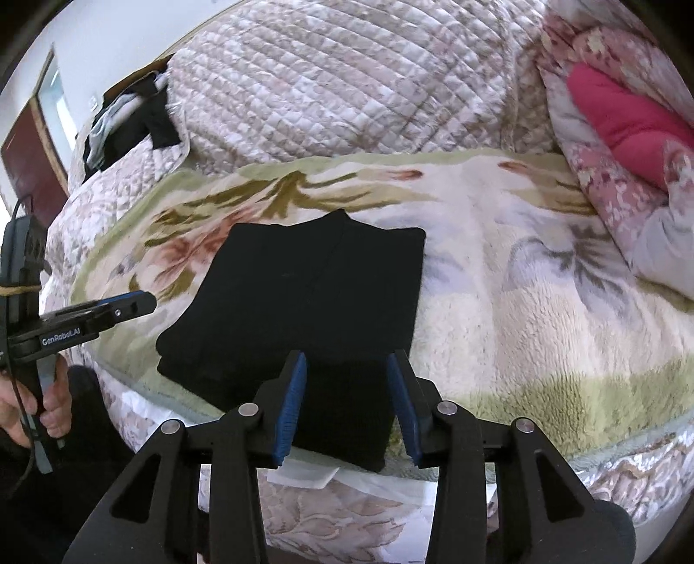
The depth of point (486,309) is 18.5 centimetres.
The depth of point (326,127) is 45.3 centimetres.
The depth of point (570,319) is 13.8 centimetres.
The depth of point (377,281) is 20.9 centimetres.
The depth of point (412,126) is 41.9 centimetres.
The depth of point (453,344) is 17.2 centimetres.
